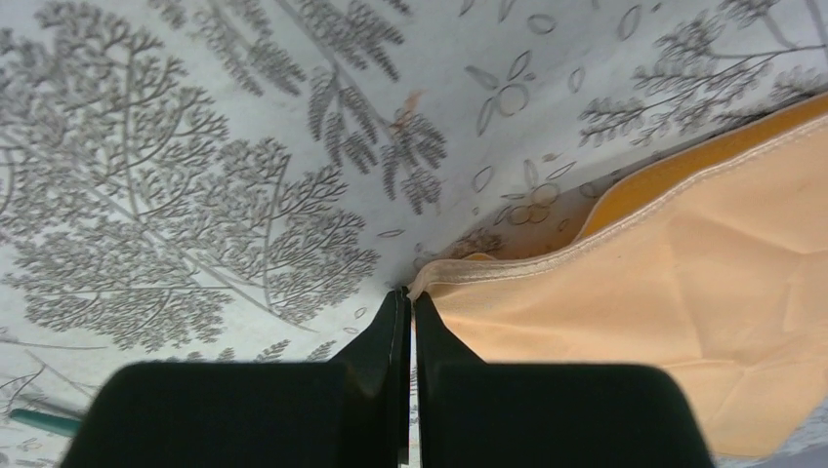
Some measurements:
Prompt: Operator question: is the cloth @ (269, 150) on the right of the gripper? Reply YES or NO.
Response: NO

